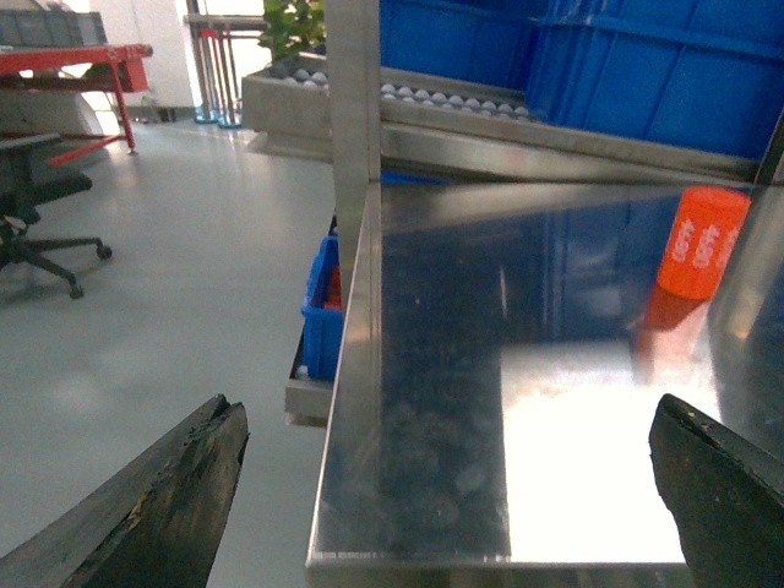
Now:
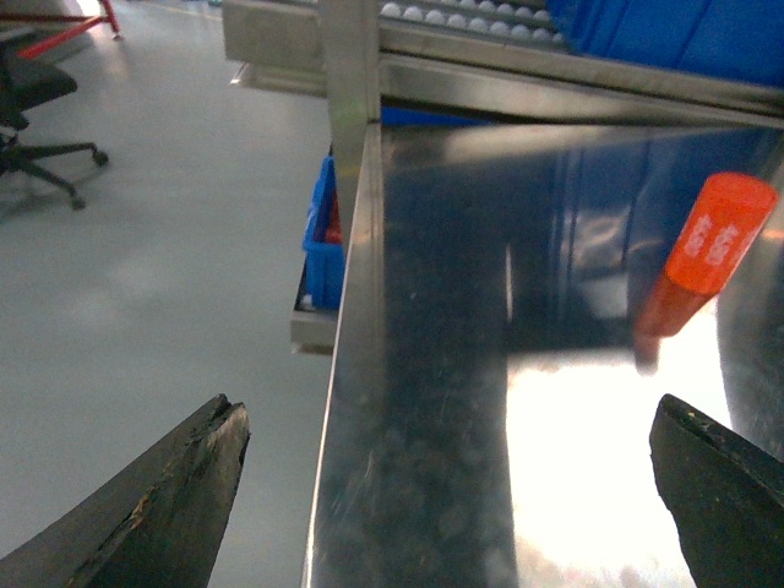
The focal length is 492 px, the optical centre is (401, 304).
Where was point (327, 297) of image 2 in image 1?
[324, 366]
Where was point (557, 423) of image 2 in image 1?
[568, 398]
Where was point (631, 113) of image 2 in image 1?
[609, 174]
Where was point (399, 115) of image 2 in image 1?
[398, 177]
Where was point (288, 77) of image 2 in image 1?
[296, 145]
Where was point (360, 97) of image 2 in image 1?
[363, 159]
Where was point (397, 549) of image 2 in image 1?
[412, 503]
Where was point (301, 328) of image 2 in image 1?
[297, 397]
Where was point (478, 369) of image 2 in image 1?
[484, 356]
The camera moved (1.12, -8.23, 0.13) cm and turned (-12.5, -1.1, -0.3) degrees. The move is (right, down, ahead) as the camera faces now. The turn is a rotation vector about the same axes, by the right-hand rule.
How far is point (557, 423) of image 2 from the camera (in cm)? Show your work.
Same point in image 1: (568, 398)
Lens distortion: small
With the camera's turn undone = (568, 398) rotated by (12.5, 1.1, 0.3) degrees = (575, 291)
Disparity in y = 291 - 423 = -132 px
Pixels from centre = 291 - 304 = -13 px
Depth = (focal length · move down - pixels from centre · move ahead) / disparity = (492 · (-8.23) - (-13) · 0.13) / (-132) = (-4049.16 - (-1.69)) / (-132) = -4047.47 / (-132) = 30.7 cm
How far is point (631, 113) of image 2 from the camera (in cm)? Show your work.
Same point in image 1: (609, 174)
Lens distortion: small
With the camera's turn undone = (609, 174) rotated by (12.5, 1.1, 0.3) degrees = (640, 50)
Disparity in y = 50 - 113 = -63 px
Pixels from centre = 50 - 304 = -254 px
Depth = (focal length · move down - pixels from centre · move ahead) / disparity = (492 · (-8.23) - (-254) · 0.13) / (-63) = (-4049.16 - (-33.02)) / (-63) = -4016.14 / (-63) = 63.7 cm
